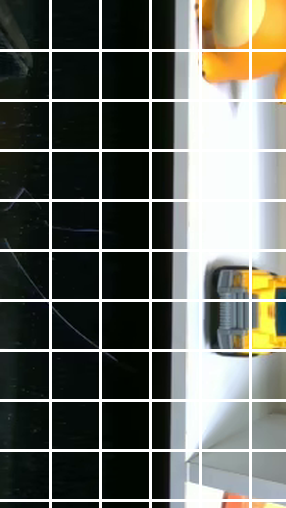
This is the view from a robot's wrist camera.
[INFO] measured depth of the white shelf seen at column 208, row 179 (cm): 32.3
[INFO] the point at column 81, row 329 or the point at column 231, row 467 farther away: point at column 81, row 329
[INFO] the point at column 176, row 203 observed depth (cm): 29.7
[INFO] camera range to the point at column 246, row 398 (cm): 37.3
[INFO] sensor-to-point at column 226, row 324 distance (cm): 29.9
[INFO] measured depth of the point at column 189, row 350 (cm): 28.7
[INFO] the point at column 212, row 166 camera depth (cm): 32.9
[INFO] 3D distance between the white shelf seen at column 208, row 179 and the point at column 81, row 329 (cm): 15.0
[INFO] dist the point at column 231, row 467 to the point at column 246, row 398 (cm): 9.8
